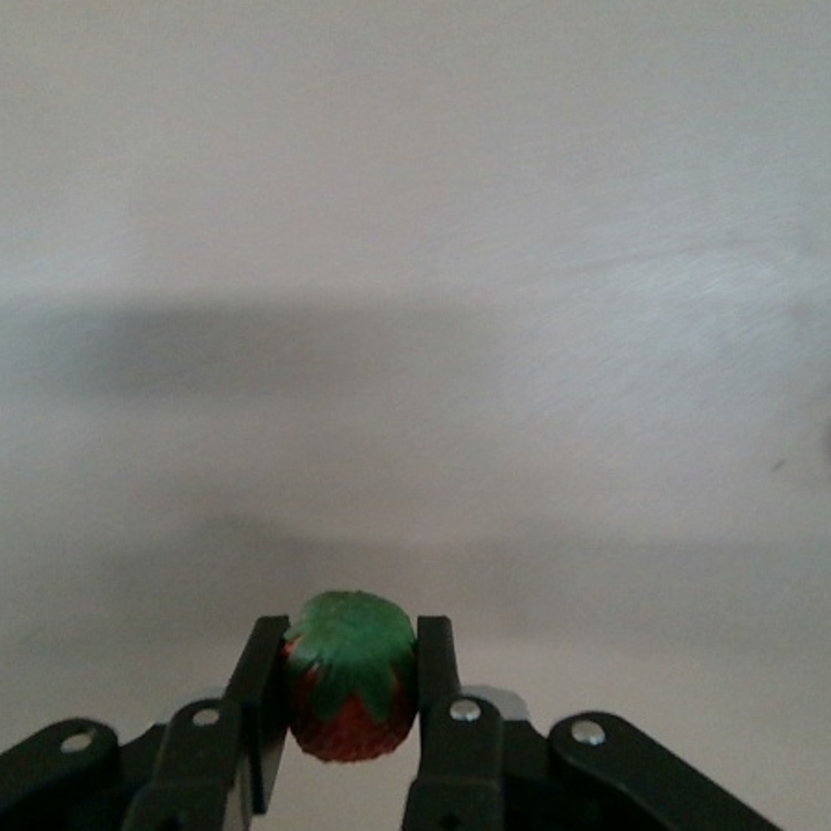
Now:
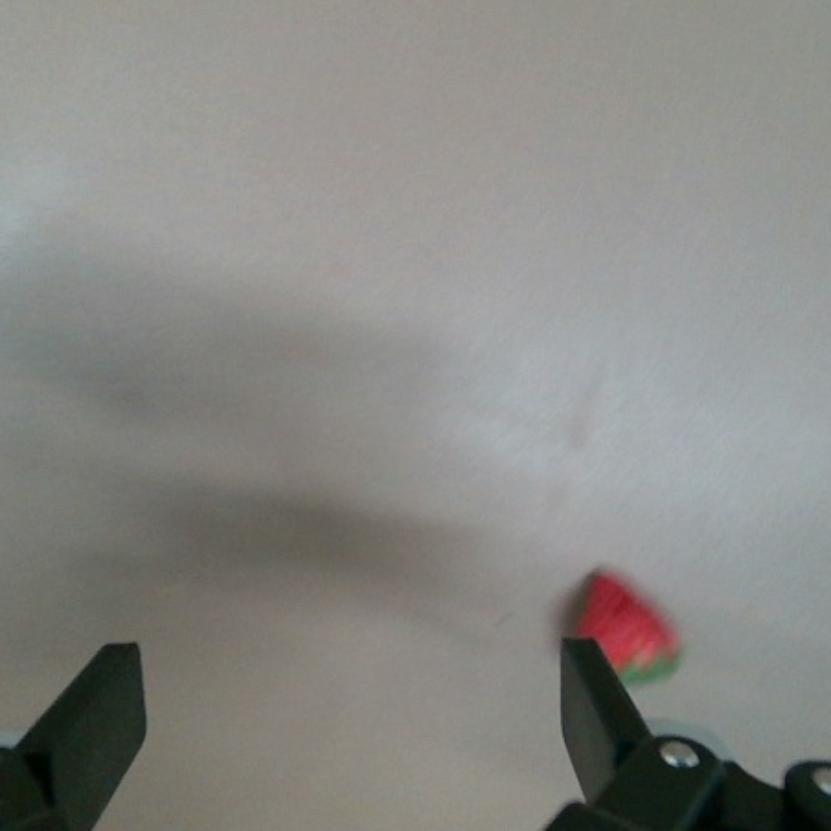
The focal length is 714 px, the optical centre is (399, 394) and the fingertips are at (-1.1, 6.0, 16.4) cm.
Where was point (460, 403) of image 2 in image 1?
[658, 249]
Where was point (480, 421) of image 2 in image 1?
[688, 261]
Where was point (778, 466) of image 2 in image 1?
out of view
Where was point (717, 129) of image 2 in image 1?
out of view
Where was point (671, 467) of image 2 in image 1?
out of view
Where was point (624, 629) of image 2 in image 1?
out of view
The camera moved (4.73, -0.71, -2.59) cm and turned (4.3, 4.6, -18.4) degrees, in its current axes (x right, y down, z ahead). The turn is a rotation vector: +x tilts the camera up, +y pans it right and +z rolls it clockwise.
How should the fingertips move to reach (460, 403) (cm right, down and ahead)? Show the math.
Same point in image 1: (658, 249)
Lens distortion: small
With the camera's turn undone = (658, 249) rotated by (-4.3, -4.6, 18.4) degrees = (617, 383)
Parallax in x = 617 - 460 = 157 px
Pixels from centre = 617 - 399 = 218 px
Depth = (focal length × move right - pixels from centre × move ahead) / parallax = (714 × 4.73 - 218 × (-2.59)) / 157 = (3377.22 - (-564.62)) / 157 = 3941.84 / 157 = 25.1 cm
Right of the camera = (x - centre x) × depth / focal length = (460 - 399) × 25.1 / 714 = 2.1 cm
Down from the camera = (y - centre y) × depth / focal length = (403 - 394) × 25.1 / 714 = 0.3 cm
From the fingertips = (right, down, depth) - fingertips = (2.1, 0.3, 25.1) - (-1.1, 6.0, 16.4) = (3.2, -5.7, 8.7) cm
Between the fingers? no
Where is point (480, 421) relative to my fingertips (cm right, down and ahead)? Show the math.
Same point in image 1: (688, 261)
Lens distortion: small
With the camera's turn undone = (688, 261) rotated by (-4.3, -4.6, 18.4) degrees = (640, 403)
Parallax in x = 640 - 480 = 160 px
Pixels from centre = 640 - 399 = 241 px
Depth = (focal length × move right - pixels from centre × move ahead) / parallax = (714 × 4.73 - 241 × (-2.59)) / 160 = (3377.22 - (-624.19)) / 160 = 4001.41 / 160 = 25.0 cm
Right of the camera = (x - centre x) × depth / focal length = (480 - 399) × 25.0 / 714 = 2.8 cm
Down from the camera = (y - centre y) × depth / focal length = (421 - 394) × 25.0 / 714 = 0.9 cm
From the fingertips = (right, down, depth) - fingertips = (2.8, 0.9, 25.0) - (-1.1, 6.0, 16.4) = (3.9, -5.1, 8.6) cm
Between the fingers? no
